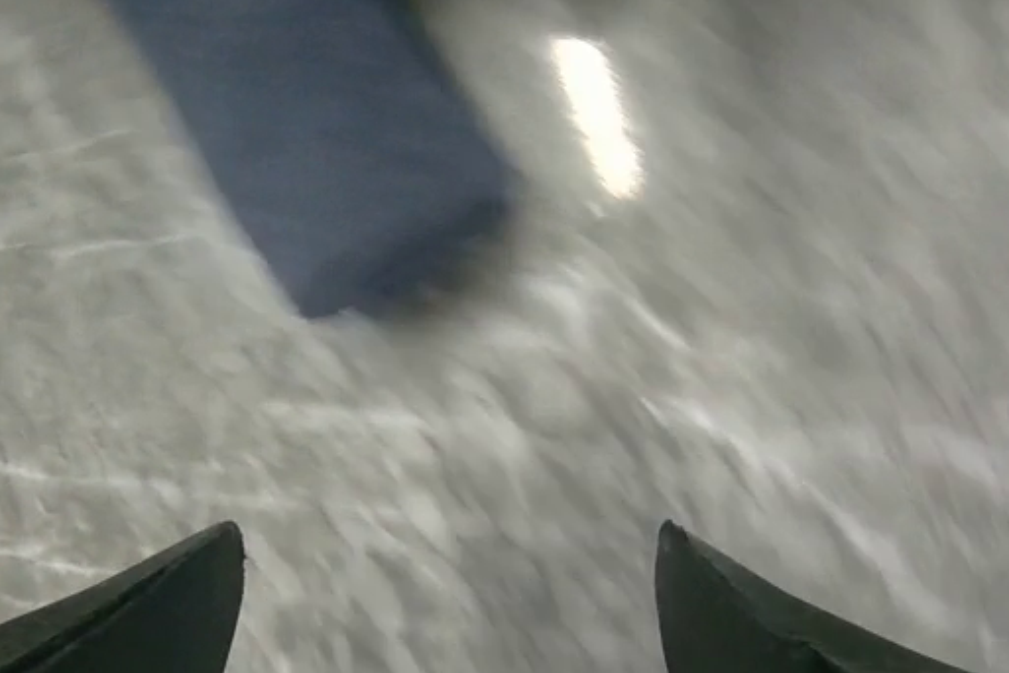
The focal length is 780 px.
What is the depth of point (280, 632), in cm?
24.1
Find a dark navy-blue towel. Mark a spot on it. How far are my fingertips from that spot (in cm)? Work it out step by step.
Where the fingertips would meet: pixel (444, 545), depth ≈ 14.9 cm
Dark navy-blue towel: pixel (353, 162), depth ≈ 18.1 cm
Forward = object depth − fingertip depth = 18.1 − 14.9 = 3.2 cm
Right of the fingertips ≈ -2.3 cm
Down from the fingertips ≈ -8.6 cm
Straight-line distance = √(forward² + right² + down²) = √(3.2² + (-2.3)² + (-8.6)²) = 9.5 cm
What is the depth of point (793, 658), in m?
0.085
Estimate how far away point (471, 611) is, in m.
0.231
